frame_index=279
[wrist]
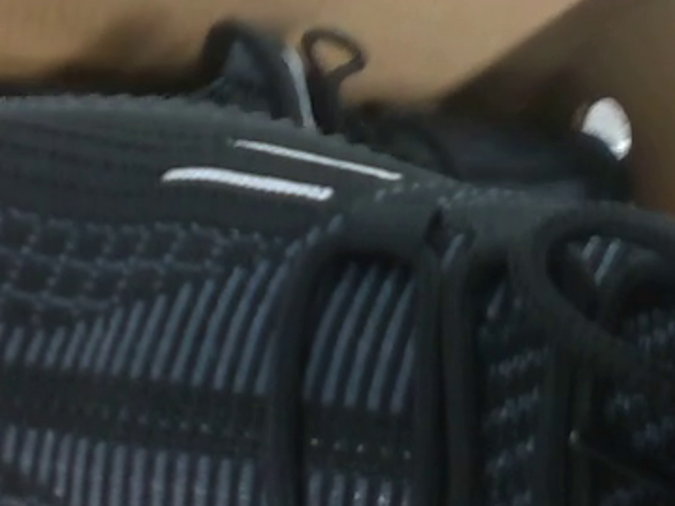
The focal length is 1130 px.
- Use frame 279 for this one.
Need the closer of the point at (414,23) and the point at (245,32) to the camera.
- The point at (245,32).
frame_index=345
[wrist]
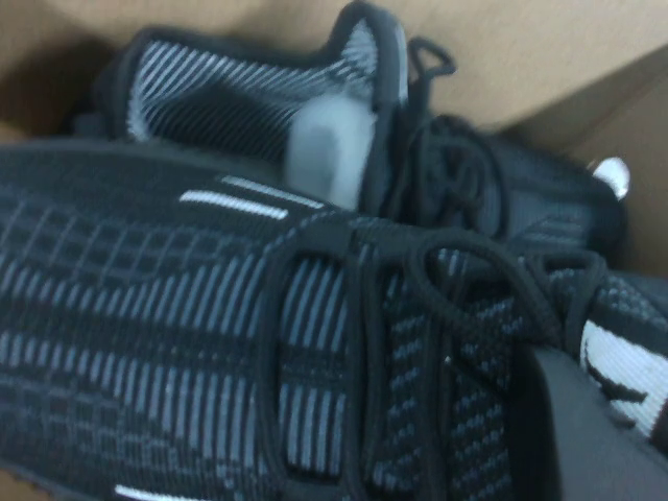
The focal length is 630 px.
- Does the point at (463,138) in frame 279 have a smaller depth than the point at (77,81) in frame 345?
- No.
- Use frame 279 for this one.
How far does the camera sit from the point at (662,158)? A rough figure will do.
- Around 39 centimetres.
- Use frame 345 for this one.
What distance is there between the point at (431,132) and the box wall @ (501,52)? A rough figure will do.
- Around 6 centimetres.
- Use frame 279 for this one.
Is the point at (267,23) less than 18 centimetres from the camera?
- No.
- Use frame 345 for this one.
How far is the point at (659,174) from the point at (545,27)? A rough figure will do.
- Around 9 centimetres.
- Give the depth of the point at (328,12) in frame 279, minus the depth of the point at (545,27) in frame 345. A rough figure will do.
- 8 centimetres.
